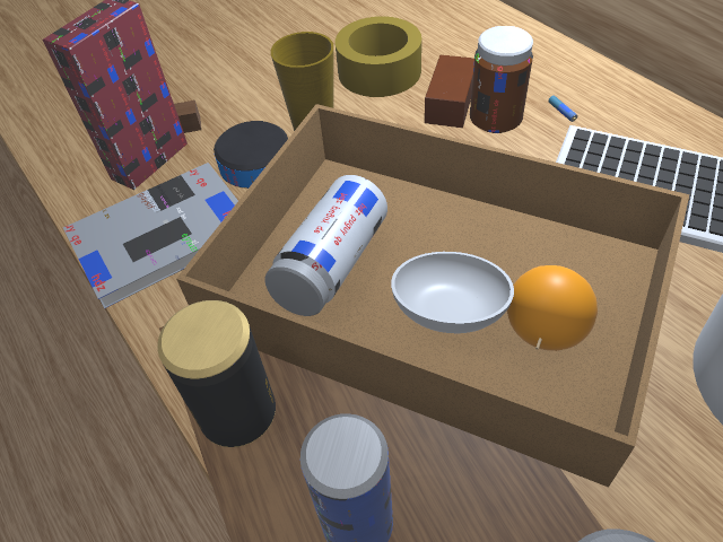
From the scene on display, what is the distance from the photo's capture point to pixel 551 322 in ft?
1.695

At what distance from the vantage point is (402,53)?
79.3cm

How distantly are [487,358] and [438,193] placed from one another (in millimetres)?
211

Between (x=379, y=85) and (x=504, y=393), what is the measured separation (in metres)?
0.477

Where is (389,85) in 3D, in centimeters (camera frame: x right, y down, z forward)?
(3.5, -23.4, 80.7)

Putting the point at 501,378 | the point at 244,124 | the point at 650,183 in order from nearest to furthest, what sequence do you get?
the point at 501,378, the point at 650,183, the point at 244,124

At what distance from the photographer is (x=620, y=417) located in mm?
505

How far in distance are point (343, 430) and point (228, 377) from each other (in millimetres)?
104

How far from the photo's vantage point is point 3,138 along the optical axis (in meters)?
0.813

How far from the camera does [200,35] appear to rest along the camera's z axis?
93.9 cm

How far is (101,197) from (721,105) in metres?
0.734

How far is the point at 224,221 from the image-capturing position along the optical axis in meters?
0.590

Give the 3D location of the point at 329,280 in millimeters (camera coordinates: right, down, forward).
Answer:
(-28, 8, 557)

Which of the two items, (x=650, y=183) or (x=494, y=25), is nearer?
(x=650, y=183)

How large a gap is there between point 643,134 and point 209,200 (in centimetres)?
50.1

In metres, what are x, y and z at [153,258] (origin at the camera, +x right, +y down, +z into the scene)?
(-0.210, -0.013, 0.646)

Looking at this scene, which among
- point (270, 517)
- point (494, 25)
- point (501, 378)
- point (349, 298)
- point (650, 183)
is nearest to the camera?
point (270, 517)

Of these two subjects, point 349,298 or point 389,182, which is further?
point 389,182

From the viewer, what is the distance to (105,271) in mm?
639

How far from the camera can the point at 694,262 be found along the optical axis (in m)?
0.623

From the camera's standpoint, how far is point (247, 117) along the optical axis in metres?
0.809

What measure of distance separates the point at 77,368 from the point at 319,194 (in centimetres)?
102.8

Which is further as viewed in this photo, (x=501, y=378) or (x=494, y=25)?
(x=494, y=25)
